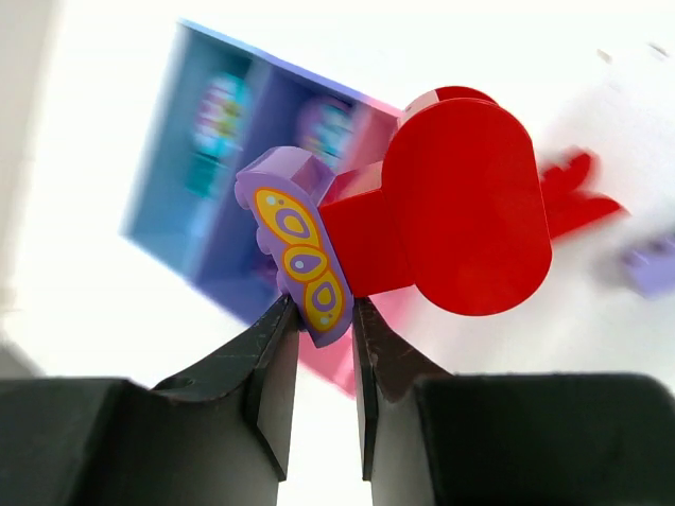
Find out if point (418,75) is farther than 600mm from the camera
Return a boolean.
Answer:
false
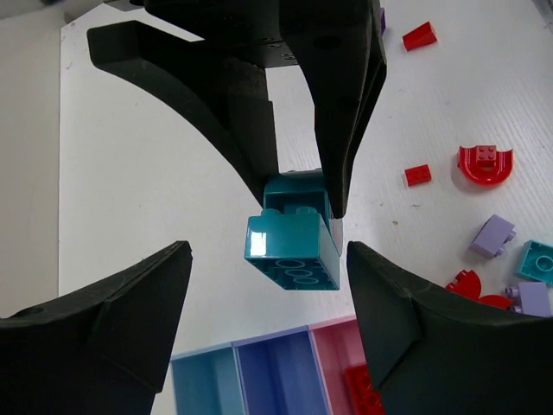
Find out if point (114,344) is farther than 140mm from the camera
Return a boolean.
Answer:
false
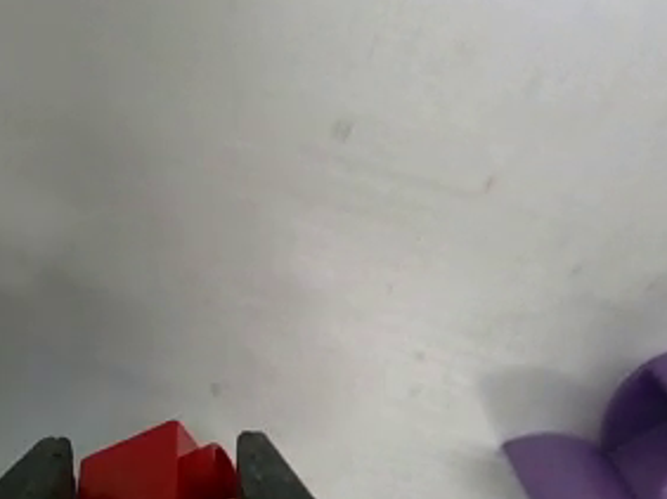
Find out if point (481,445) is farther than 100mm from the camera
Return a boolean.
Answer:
true
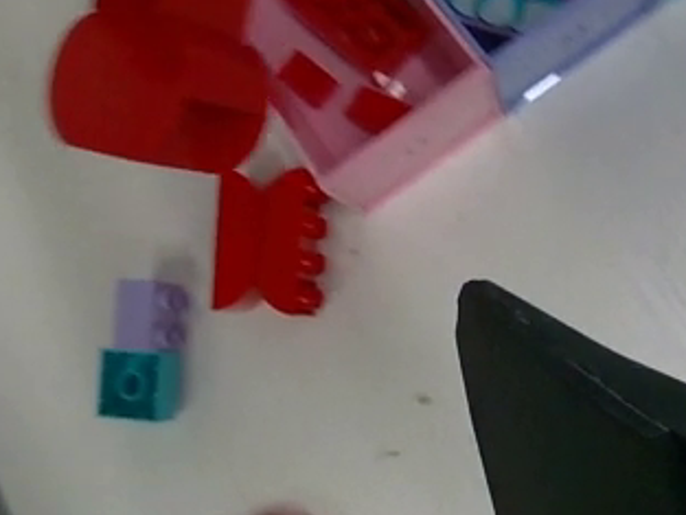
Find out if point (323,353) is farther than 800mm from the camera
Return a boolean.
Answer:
false
